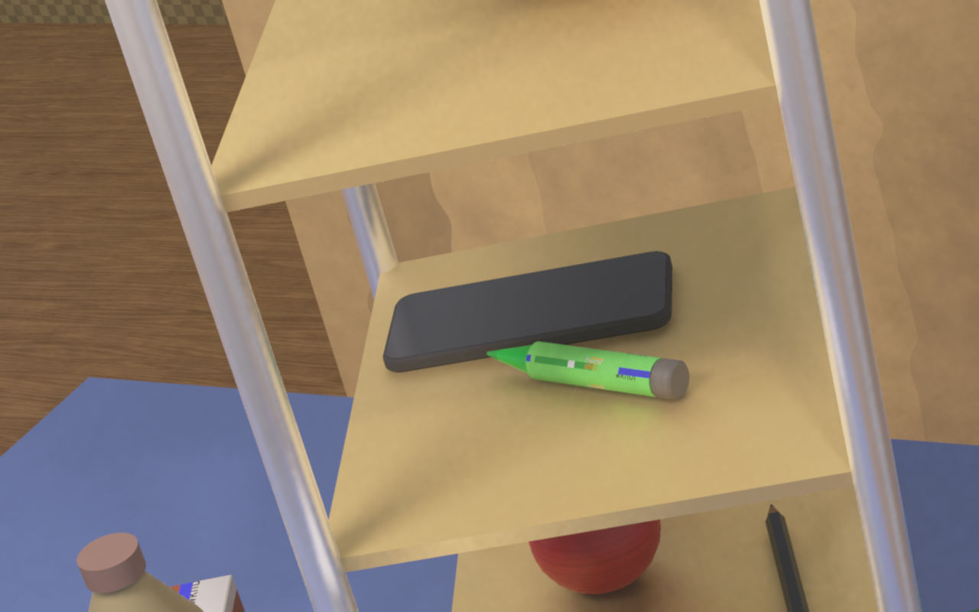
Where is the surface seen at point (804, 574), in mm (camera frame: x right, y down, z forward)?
(169, 144, 1174)

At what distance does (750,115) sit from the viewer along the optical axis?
1554 millimetres

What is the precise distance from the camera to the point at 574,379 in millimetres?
1034

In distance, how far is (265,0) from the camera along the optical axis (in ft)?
5.614

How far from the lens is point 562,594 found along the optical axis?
47.67 inches

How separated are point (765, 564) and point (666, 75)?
0.398 meters

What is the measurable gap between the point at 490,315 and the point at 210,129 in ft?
11.668

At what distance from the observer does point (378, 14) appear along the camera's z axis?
1.022 metres

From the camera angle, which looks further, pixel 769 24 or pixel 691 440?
pixel 691 440

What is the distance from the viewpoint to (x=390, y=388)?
1085mm

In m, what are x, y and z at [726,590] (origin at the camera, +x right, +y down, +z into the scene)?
(0.127, 0.152, 1.179)

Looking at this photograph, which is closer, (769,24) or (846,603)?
(769,24)

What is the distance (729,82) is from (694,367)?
21.0 centimetres

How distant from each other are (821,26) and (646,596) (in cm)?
47.8

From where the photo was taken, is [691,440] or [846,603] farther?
[846,603]

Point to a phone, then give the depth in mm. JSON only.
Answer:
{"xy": [530, 310], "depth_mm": 1102}

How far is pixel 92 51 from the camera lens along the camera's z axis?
5.226m

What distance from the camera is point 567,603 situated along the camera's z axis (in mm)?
1202
